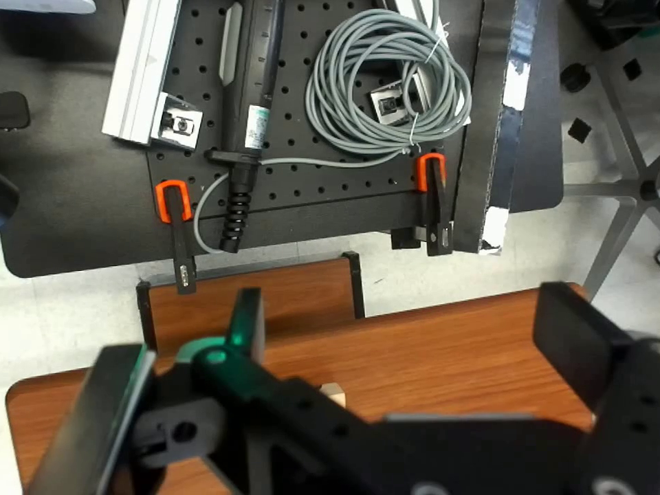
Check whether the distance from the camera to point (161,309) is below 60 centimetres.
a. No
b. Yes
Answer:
a.
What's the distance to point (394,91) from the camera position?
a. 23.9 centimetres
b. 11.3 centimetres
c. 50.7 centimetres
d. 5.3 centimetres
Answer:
c.
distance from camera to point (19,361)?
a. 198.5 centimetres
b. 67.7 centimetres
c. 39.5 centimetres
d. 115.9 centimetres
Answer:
d.
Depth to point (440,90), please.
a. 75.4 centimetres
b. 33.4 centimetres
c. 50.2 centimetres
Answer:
c.
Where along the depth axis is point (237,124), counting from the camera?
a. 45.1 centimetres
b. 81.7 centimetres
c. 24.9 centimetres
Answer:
a.
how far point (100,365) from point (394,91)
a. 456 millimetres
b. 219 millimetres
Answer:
a.
